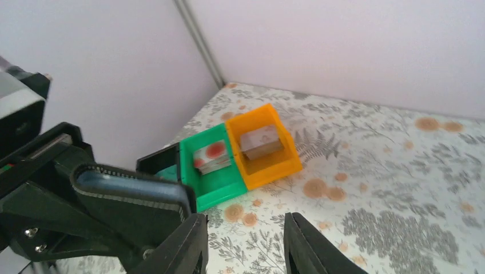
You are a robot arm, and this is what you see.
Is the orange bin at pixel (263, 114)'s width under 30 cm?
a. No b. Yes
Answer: b.
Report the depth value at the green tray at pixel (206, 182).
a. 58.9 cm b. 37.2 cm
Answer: a.
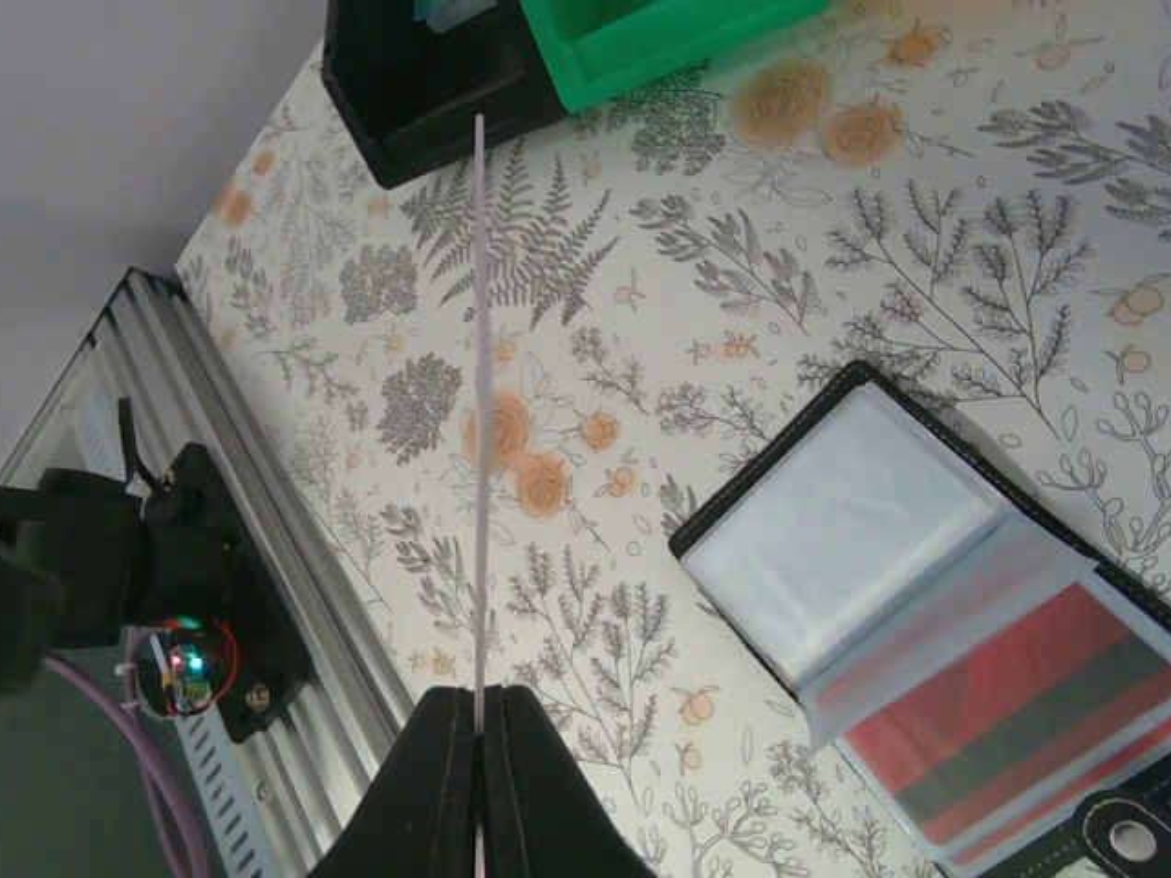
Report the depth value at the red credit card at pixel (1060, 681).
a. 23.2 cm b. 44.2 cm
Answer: a.
